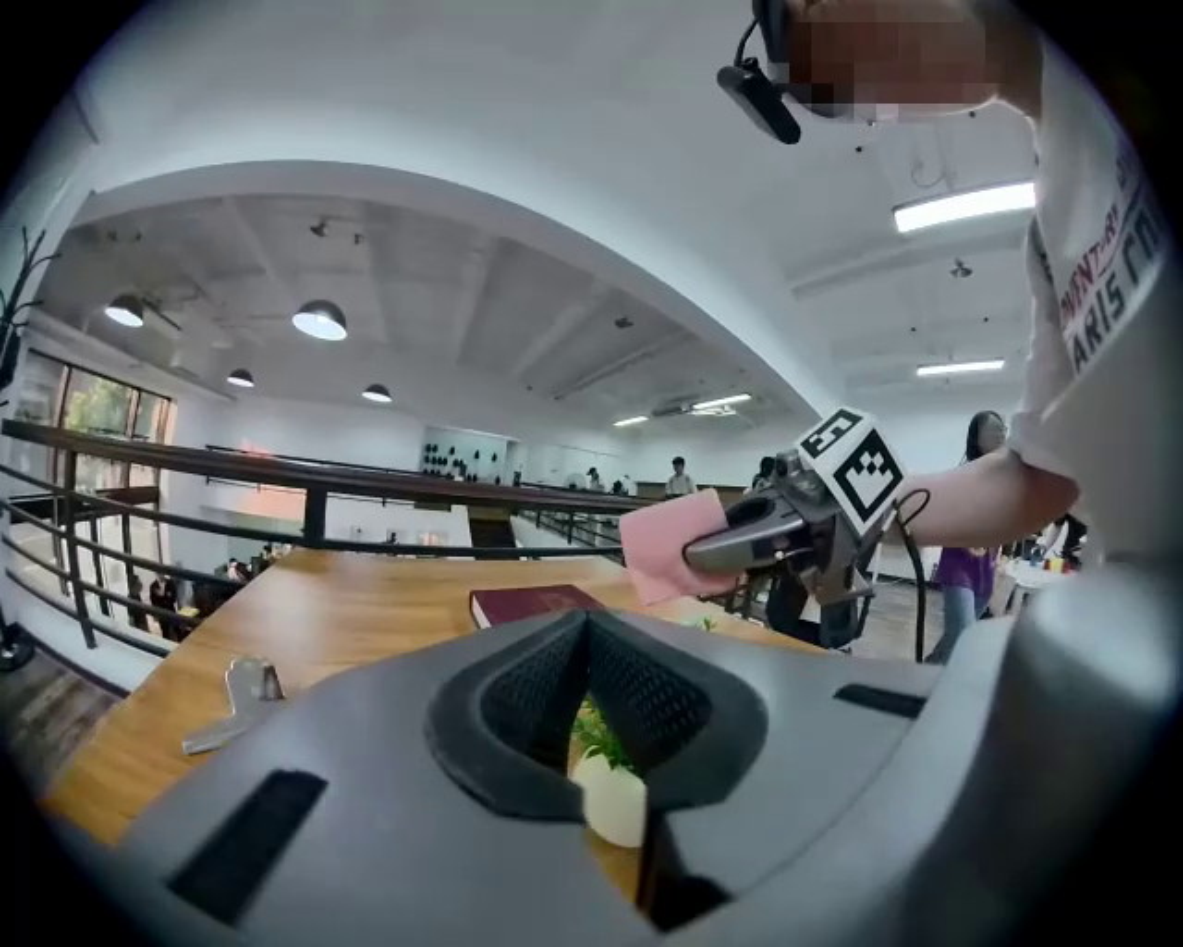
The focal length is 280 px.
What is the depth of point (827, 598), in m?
0.191
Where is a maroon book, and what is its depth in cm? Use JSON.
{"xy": [494, 607], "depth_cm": 42.5}
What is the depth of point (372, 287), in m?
2.988
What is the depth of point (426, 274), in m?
2.940
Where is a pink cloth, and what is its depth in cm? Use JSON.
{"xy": [655, 533], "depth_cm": 26.0}
